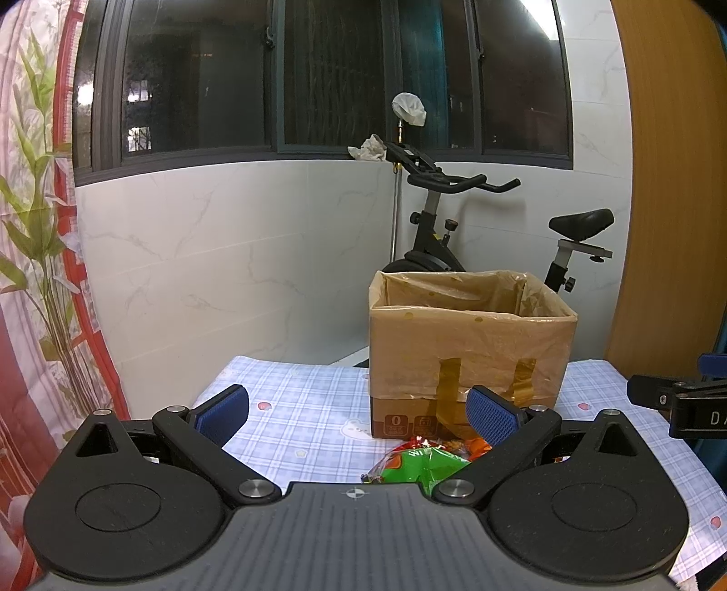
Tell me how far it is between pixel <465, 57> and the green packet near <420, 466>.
Around 202 cm

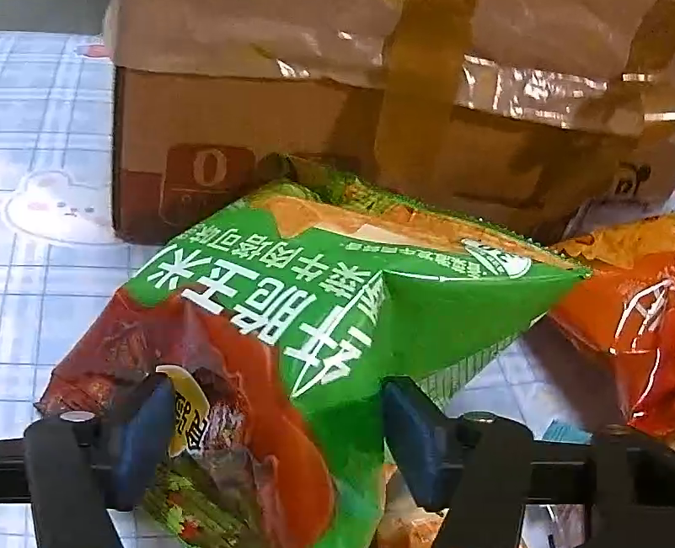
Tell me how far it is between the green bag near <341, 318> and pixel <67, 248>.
Around 15 cm

